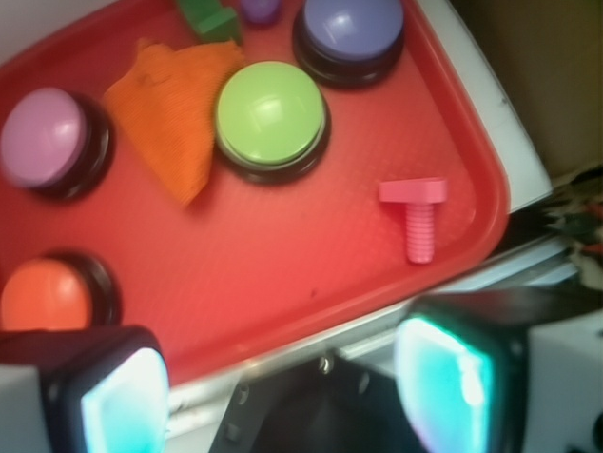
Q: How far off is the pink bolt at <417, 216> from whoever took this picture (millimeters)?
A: The camera is 252 mm from the pink bolt at <417, 216>.
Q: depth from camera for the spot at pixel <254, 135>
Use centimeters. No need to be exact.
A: Roughly 24 cm from the viewpoint.
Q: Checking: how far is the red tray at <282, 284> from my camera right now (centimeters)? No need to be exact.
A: That's 26 cm.
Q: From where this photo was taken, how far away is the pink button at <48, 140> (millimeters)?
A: The depth is 236 mm.
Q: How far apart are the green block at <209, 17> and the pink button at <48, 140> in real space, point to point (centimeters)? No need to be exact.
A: approx 17 cm
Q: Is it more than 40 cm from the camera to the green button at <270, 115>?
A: No.
